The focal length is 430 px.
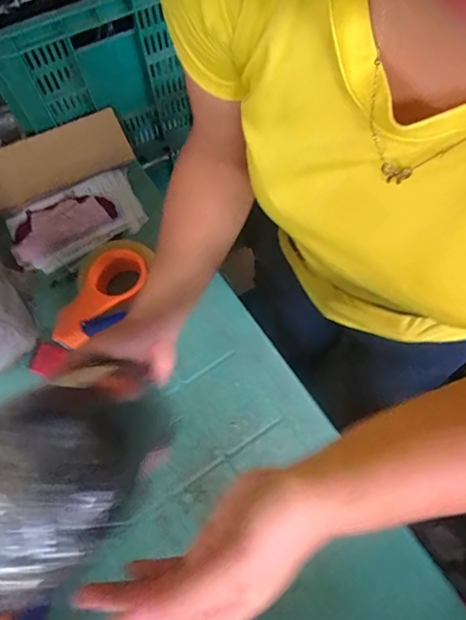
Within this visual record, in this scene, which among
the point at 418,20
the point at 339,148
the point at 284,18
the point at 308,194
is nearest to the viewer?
the point at 418,20

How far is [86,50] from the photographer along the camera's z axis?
647 mm

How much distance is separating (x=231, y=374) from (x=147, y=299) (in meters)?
0.192

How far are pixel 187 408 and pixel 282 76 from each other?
17.13 inches

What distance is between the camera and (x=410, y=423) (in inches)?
10.79

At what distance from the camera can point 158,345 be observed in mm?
455

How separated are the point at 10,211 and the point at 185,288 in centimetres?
41.2

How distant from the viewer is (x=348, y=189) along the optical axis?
25.8cm

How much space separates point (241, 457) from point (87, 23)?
640mm

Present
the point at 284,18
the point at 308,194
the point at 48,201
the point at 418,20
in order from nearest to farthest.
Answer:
the point at 418,20 → the point at 284,18 → the point at 308,194 → the point at 48,201

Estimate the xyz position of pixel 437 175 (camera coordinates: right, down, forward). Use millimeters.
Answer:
(103, -67, 215)

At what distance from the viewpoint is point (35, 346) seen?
2.030 ft

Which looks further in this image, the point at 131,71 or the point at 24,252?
the point at 131,71

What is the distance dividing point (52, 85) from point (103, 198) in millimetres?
196

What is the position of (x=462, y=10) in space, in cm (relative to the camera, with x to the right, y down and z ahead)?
(9.5, -12.4, 17.7)

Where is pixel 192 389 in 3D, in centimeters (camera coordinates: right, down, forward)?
(-5.4, 10.8, 57.8)

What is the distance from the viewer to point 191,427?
55.7 centimetres

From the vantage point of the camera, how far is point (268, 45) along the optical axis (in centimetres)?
21.6

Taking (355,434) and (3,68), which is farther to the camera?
(3,68)

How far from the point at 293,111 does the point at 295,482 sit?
0.656ft

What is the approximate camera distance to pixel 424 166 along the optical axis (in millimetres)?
215

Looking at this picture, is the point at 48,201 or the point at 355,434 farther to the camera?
the point at 48,201

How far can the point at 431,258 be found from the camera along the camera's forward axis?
248 millimetres
